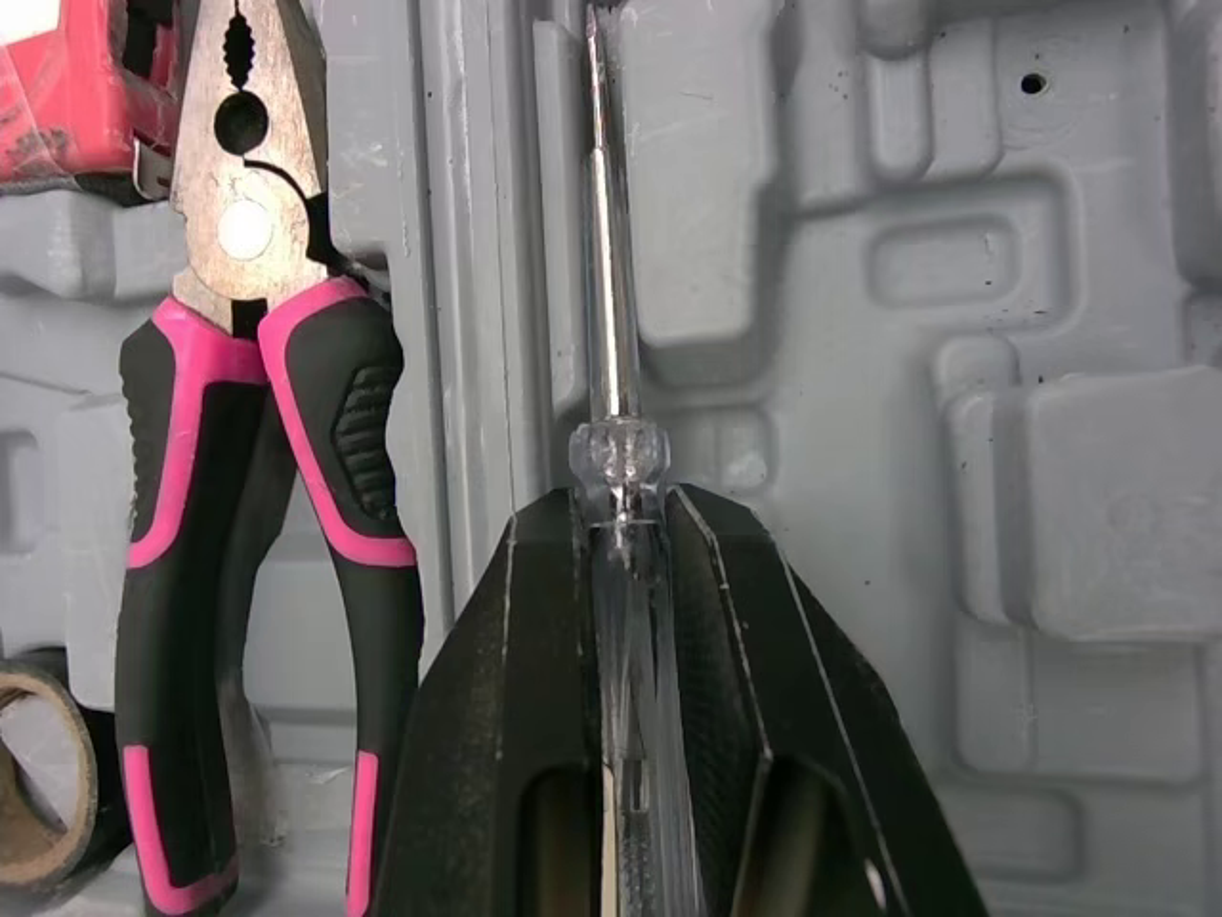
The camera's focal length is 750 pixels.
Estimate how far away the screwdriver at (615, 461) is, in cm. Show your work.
Physical span ≈ 1.4 cm
Edges: (572, 465), (669, 458)
Span in the image = sqrt((669 - 572)^2 + (465 - 458)^2) = 97 px
Depth = focal length * physical span / span in the image = 750 * 1.4 / 97 = 10.8 cm
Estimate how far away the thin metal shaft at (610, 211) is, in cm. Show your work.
Physical span ≈ 5.3 cm
Edges: (605, 38), (616, 414)
Span in the image = sqrt((616 - 605)^2 + (414 - 38)^2) = 376 px
Depth = focal length * physical span / span in the image = 750 * 5.3 / 376 = 10.6 cm
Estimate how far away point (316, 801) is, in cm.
13.7
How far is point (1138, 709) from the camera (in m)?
0.096
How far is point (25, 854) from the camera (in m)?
0.136
